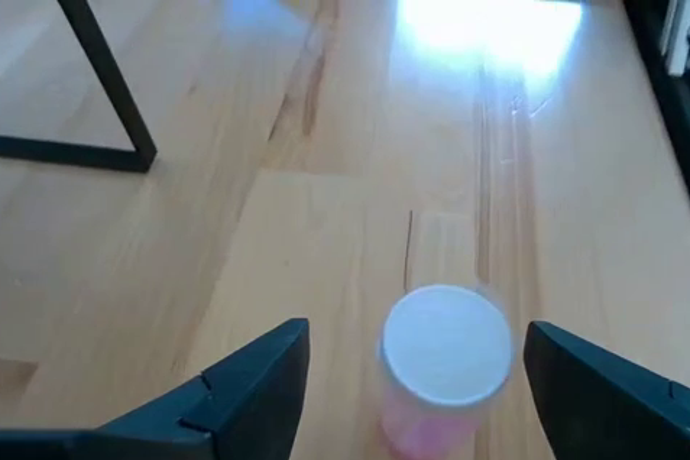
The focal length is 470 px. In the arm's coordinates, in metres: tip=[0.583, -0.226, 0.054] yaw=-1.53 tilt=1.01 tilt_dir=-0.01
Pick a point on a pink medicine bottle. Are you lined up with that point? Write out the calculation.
Pink medicine bottle: at (444, 355)
Going straight down, the gripper lands at: (419, 346)
Error right in the picture ~ 0.003 m
Error up in the picture ~ -0.009 m
Picture right, in the arm's axes = (cos(yaw), sin(yaw)) = (cos(-1.53), sin(-1.53)) = (0.041, -0.999)
Picture up, in the arm's axes = (-sin(yaw), cos(yaw)) = (0.999, 0.041)
Move = error right * picture right + error up * picture up = 0.003 * (0.041, -0.999) + (-0.009) * (0.999, 0.041) = (-0.009, -0.003) m
Goal = tip + move = (0.583, -0.226) + (-0.009, -0.003) = (0.574, -0.229) m
Length of the move = sqrt((-0.009)**2 + (-0.003)**2) = 0.009 m
Lined up (within 0.02 m)? 0.009 < 0.02, so yes
